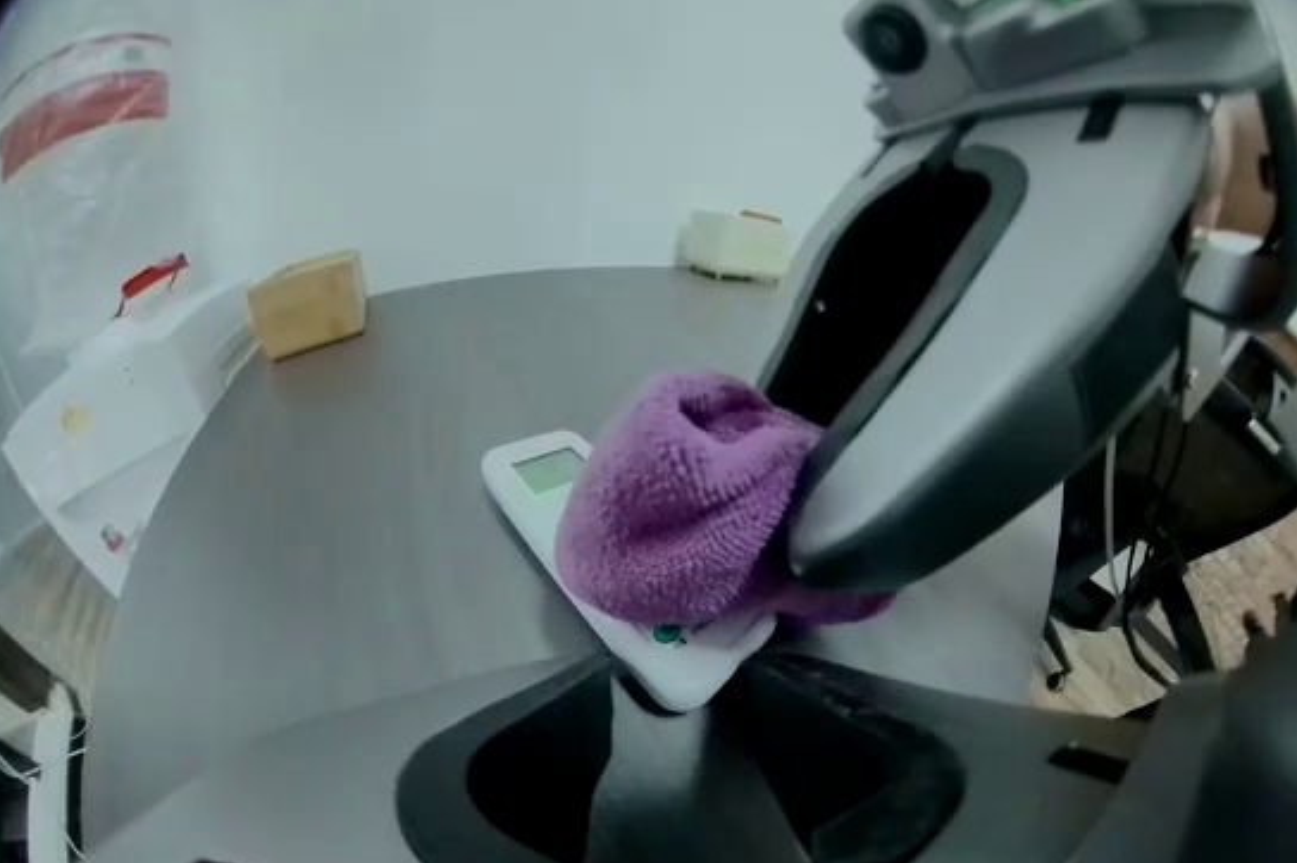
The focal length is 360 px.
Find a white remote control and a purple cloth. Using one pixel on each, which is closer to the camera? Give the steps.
White remote control: at (680, 663), depth: about 9.5 cm
Purple cloth: at (671, 532), depth: about 6.8 cm
Compare the depths: 6.8 < 9.5
Answer: purple cloth
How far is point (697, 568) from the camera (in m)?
0.068
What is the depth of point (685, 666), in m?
0.094
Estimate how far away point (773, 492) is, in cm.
6.7
